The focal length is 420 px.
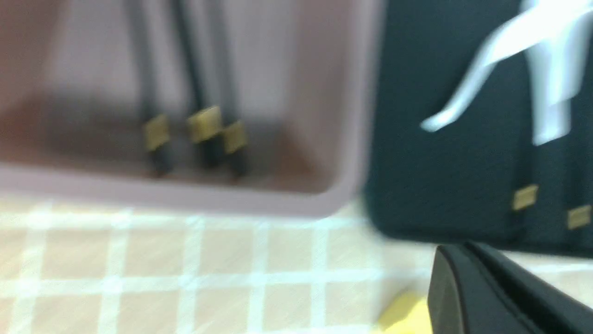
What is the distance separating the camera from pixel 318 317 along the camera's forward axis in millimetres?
317

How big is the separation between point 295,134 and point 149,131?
0.108 m

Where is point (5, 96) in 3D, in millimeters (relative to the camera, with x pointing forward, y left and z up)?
(269, 188, 48)

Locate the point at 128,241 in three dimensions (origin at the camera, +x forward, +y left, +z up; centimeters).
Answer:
(28.7, 11.7, -4.8)

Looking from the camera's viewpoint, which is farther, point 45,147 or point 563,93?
point 563,93

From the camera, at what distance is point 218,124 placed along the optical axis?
0.328 meters

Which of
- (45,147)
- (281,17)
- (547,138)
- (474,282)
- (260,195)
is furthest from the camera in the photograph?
(547,138)

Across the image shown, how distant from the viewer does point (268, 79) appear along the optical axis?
0.354m

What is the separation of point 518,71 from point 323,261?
296 mm

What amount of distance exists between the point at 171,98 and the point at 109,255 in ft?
0.403

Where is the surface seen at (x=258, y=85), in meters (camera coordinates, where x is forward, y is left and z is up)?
(0.350, 0.033, 0.073)

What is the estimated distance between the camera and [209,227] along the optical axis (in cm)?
30.9

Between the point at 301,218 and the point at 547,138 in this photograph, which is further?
the point at 547,138

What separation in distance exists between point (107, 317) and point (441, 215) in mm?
278

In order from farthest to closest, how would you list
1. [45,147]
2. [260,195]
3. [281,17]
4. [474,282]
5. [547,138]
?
[547,138]
[281,17]
[45,147]
[260,195]
[474,282]

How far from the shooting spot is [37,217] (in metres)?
0.272

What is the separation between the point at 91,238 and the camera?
280 mm

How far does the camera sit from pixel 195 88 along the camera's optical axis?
0.329 meters

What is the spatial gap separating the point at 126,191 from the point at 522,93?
40.3cm

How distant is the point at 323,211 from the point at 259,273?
0.307 feet

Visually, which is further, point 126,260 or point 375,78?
point 375,78

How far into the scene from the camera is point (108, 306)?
271 millimetres

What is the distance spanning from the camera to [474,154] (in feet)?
1.330
